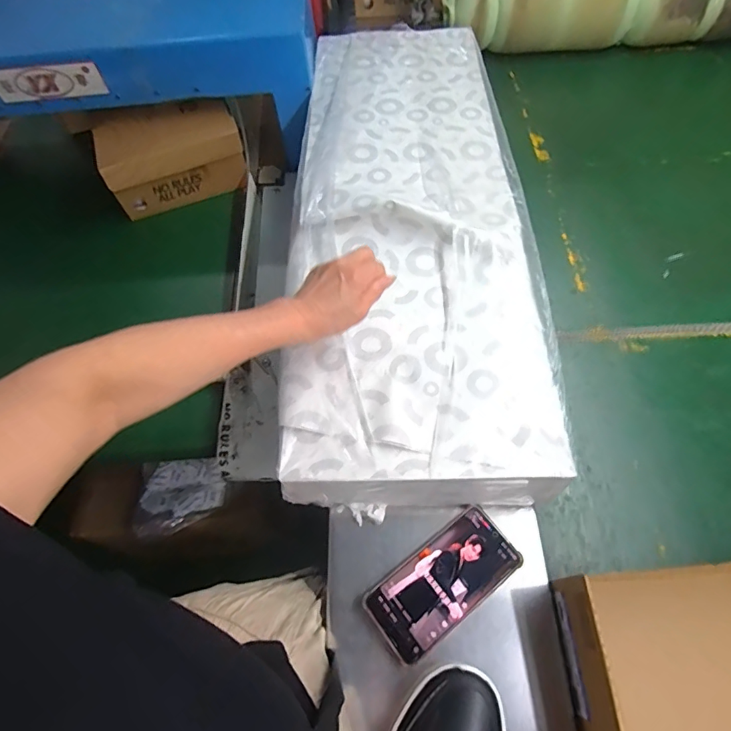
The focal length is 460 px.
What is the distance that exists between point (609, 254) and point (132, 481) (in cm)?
99.3

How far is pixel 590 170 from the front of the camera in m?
0.854

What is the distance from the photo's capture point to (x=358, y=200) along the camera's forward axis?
0.625 meters

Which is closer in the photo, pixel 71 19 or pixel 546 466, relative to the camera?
pixel 546 466

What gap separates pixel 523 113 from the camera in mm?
937

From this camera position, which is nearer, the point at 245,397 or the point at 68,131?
the point at 245,397

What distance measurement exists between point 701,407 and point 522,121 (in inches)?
24.92

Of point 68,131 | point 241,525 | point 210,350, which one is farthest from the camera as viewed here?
point 68,131

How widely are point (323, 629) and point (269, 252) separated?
0.626 metres

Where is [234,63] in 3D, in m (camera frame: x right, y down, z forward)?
(-0.222, -0.513, 0.789)

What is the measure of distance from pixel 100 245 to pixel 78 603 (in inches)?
40.46

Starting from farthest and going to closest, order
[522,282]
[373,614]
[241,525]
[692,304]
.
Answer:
[241,525]
[692,304]
[522,282]
[373,614]

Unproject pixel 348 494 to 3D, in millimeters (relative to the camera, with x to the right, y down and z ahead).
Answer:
(-19, 141, 510)

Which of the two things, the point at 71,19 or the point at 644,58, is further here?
the point at 644,58

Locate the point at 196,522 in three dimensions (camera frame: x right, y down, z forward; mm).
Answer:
(-332, 307, 910)

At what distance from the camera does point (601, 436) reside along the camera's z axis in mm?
602

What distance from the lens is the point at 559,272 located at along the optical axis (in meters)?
0.732

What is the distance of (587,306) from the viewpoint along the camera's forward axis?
2.301 feet

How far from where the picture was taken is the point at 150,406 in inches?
14.25

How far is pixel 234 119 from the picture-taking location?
86.4cm

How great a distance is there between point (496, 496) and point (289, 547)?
60.7 centimetres

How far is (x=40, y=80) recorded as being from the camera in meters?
0.785

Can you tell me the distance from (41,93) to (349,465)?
856 mm
